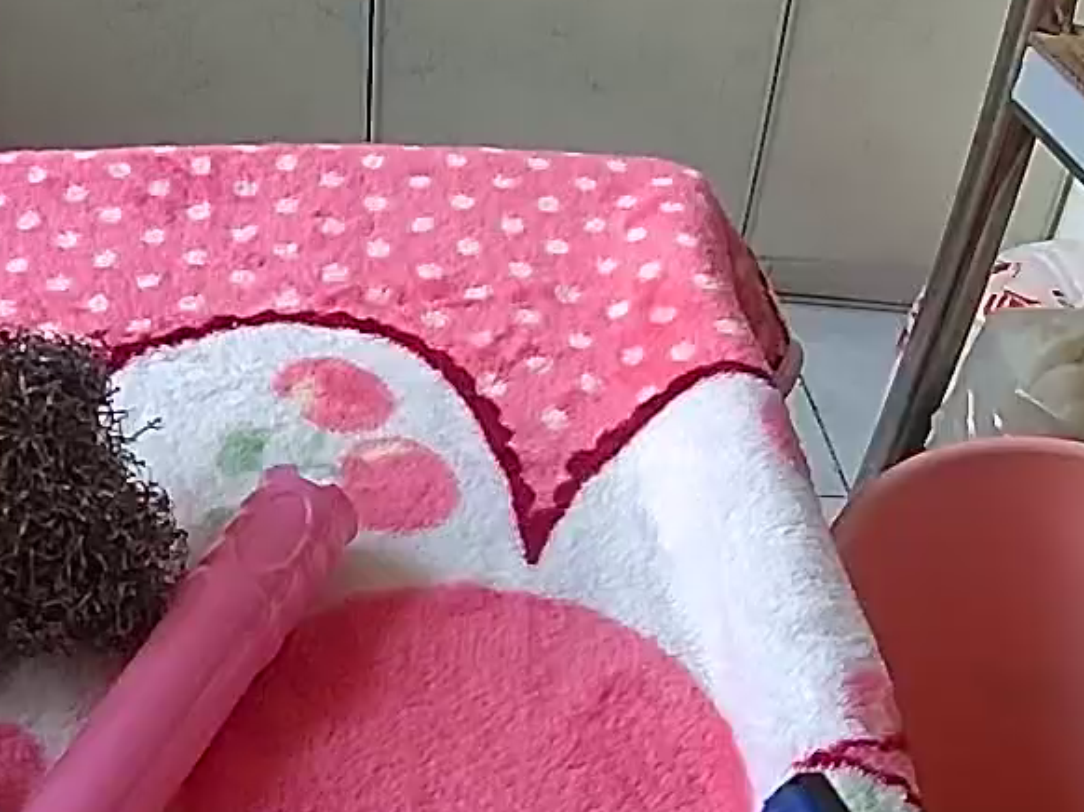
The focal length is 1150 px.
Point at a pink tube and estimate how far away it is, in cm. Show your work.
Pixel: (172, 730)
Edge pixels: (126, 664), (219, 730)
Size in pixels = sqrt((219 - 126)**2 + (730 - 664)**2) = 114 px
Actual size ~ 2.1 cm
Distance from the camera = focal length * actual size / size in pixels = 1150 * 2.1 / 114 = 21.2 cm
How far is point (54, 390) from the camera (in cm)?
21.4
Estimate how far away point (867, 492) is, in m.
0.323
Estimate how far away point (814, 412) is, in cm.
108.7
